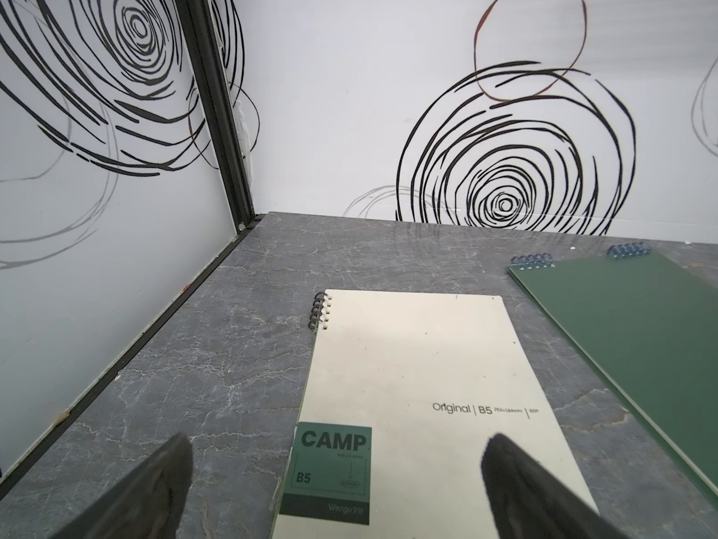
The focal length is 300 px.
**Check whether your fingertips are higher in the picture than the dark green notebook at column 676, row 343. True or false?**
false

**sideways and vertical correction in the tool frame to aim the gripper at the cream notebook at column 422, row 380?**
66 mm to the right; 96 mm down

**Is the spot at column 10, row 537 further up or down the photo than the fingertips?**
down

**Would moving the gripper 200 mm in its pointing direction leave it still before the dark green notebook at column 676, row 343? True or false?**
false

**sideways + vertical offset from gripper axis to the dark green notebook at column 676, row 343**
297 mm to the right; 84 mm down

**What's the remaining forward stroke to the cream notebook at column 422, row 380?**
roughly 119 mm

